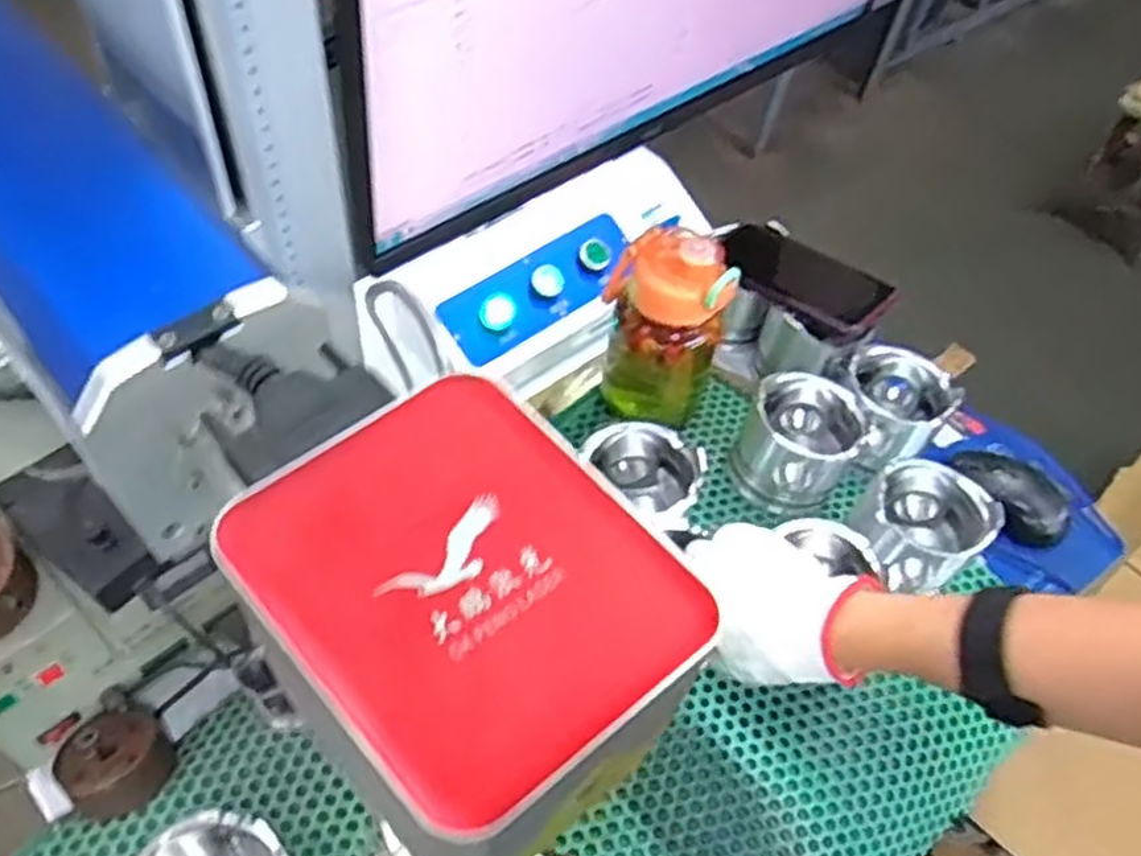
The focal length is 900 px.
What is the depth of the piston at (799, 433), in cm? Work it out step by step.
Endpoints: (827, 378), (772, 509)
Real size ≈ 11.7 cm
Size in the image = √((827 − 772)² + (509 − 378)²) = 142 px
Distance from the camera = focal length × real size ÷ size in the image = 900 × 11.7 ÷ 142 = 74.2 cm
